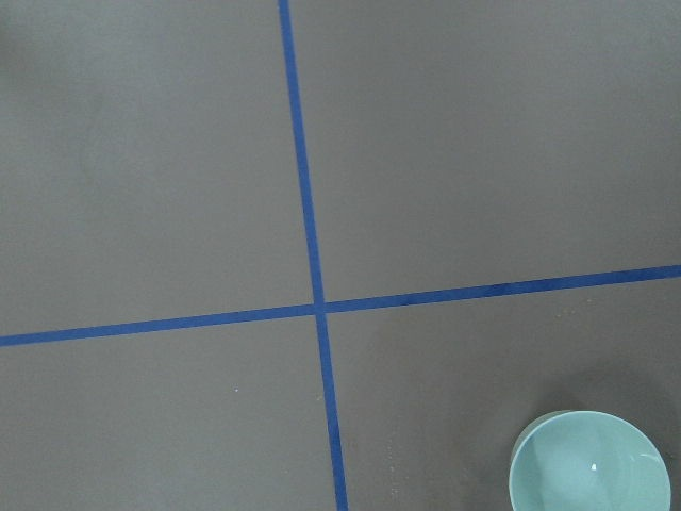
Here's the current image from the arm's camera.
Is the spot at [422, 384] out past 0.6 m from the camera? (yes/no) no
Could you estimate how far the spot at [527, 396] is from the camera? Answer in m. 0.428
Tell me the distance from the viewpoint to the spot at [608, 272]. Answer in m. 0.427
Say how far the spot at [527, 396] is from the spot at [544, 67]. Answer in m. 0.291
